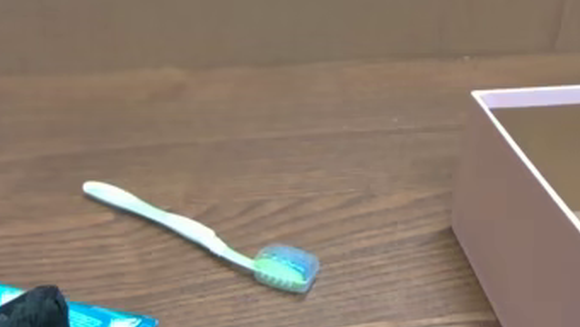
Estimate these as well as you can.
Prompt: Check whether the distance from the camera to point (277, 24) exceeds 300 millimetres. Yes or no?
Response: yes

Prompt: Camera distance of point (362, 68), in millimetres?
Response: 602 millimetres

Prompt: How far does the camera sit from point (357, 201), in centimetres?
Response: 40.6 centimetres

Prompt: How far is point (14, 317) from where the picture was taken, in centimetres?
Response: 8.7 centimetres

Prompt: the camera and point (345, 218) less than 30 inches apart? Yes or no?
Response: yes

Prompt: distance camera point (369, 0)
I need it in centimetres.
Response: 58.4 centimetres

